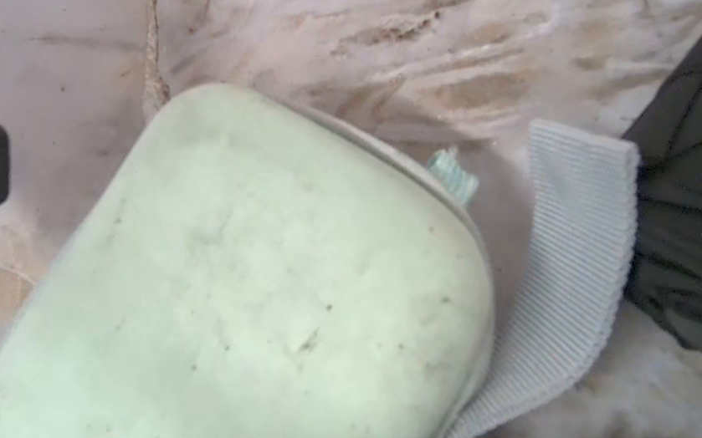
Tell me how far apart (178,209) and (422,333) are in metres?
0.049

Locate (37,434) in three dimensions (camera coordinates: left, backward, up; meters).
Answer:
(0.057, -0.098, -0.036)

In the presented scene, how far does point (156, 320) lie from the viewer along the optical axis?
0.322 ft

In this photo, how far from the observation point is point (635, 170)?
0.101m

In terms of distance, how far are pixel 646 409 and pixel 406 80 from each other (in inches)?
3.72

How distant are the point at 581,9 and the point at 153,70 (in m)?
0.133

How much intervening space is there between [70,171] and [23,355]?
98mm

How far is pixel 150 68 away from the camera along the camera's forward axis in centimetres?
19.0

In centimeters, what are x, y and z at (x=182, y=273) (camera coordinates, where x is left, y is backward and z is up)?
(3.1, -9.9, -0.9)

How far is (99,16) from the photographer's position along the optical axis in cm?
20.5

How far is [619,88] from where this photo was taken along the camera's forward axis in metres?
0.143

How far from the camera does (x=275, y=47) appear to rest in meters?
0.177

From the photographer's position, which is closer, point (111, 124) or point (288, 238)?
point (288, 238)

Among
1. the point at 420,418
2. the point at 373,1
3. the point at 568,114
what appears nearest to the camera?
the point at 420,418

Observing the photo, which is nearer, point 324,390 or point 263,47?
point 324,390

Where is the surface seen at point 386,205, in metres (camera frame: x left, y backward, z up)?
(-0.005, -0.095, 0.002)

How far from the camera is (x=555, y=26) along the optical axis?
0.153 metres

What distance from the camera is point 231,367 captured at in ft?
0.309

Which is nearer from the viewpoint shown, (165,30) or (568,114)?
(568,114)

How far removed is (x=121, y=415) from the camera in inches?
3.76

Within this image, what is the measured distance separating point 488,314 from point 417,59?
0.088 meters

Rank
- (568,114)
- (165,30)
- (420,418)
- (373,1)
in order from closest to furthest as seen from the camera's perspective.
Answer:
(420,418)
(568,114)
(373,1)
(165,30)

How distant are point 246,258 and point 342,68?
0.087 m
